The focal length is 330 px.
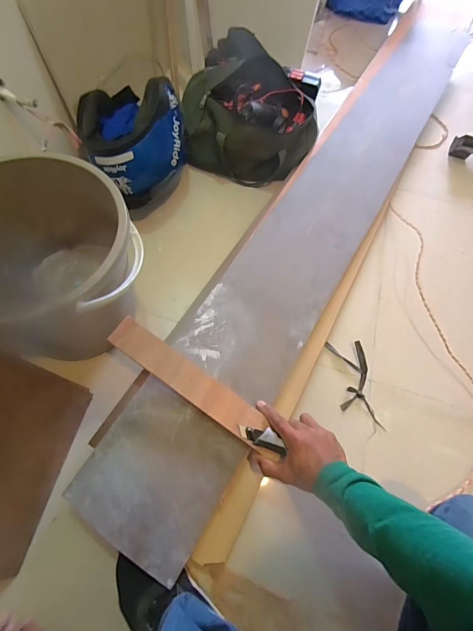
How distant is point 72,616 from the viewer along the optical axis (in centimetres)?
58.1

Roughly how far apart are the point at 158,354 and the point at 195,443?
0.163 m

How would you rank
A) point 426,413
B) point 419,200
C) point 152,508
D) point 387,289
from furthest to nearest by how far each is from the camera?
point 419,200
point 387,289
point 426,413
point 152,508

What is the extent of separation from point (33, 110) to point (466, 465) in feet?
3.549

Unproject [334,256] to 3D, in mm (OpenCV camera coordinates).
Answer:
(219, -135, 741)

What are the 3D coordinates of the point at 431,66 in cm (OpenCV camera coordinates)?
(66.4, -85.0, 110.3)

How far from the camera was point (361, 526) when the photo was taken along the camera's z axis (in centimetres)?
44.8

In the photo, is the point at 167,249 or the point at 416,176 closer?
the point at 167,249

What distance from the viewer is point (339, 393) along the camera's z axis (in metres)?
0.716

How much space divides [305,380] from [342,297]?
209mm

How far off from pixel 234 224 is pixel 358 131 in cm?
45.0

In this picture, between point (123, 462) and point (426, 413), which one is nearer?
point (123, 462)

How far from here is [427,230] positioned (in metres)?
0.905

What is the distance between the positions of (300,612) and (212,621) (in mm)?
245

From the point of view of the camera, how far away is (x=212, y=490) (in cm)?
55.5

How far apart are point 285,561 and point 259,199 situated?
82.0 centimetres

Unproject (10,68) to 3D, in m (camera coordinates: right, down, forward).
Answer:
(-0.492, -0.539, 0.663)

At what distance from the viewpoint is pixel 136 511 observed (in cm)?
53.1

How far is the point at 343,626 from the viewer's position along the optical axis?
57.9cm

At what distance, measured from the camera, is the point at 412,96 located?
1.012 meters

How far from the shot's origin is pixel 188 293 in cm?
76.3

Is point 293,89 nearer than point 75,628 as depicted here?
No

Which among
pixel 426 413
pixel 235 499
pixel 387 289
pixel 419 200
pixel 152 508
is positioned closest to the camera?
pixel 152 508
